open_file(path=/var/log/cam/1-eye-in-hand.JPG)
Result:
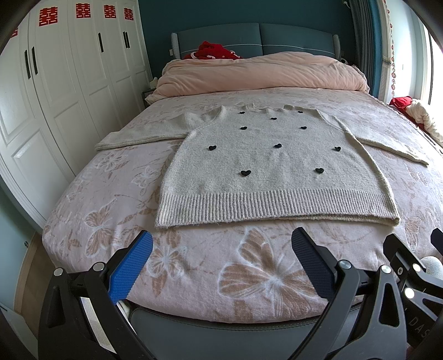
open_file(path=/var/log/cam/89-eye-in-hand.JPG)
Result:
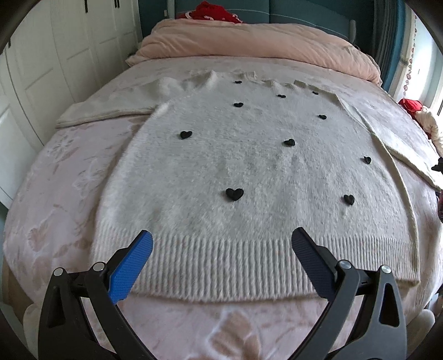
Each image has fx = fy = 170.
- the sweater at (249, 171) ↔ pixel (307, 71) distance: 700 mm
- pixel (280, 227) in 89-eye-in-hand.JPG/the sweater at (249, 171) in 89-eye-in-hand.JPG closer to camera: pixel (280, 227) in 89-eye-in-hand.JPG
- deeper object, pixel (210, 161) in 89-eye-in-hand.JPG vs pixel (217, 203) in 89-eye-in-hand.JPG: pixel (210, 161) in 89-eye-in-hand.JPG
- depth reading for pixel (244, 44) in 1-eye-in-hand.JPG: 1340 mm
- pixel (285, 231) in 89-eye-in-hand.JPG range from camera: 152 mm
